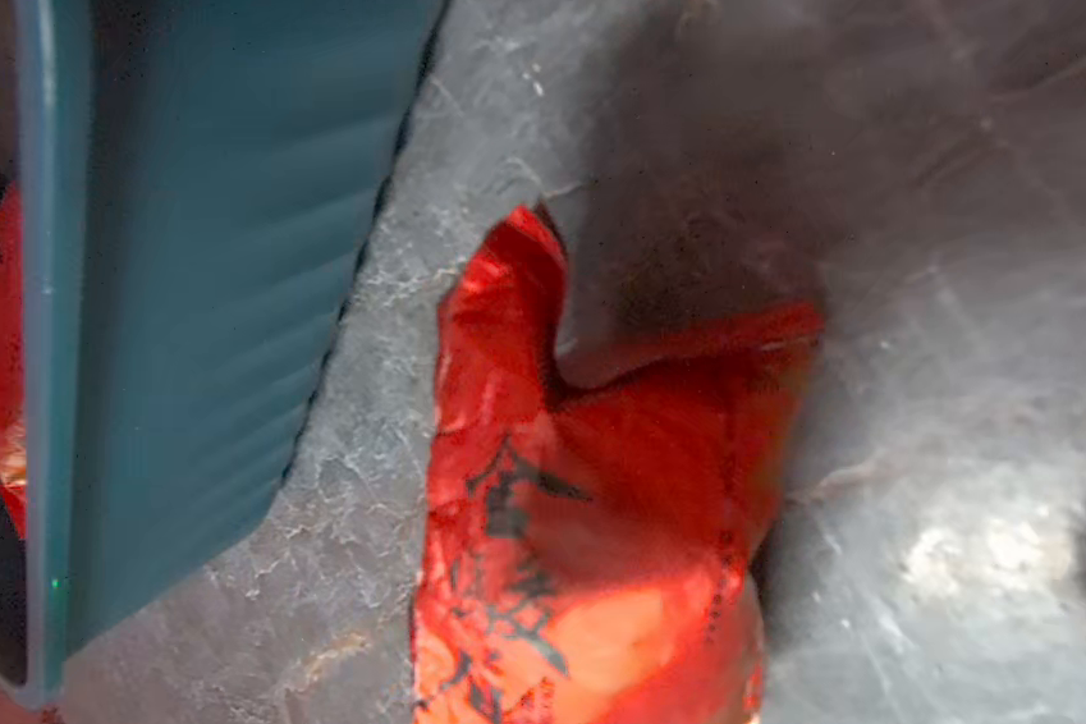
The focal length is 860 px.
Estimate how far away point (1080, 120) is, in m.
0.092
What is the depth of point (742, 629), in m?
0.111
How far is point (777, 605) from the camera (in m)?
0.141
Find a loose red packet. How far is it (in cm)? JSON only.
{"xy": [595, 531], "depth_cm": 10.1}
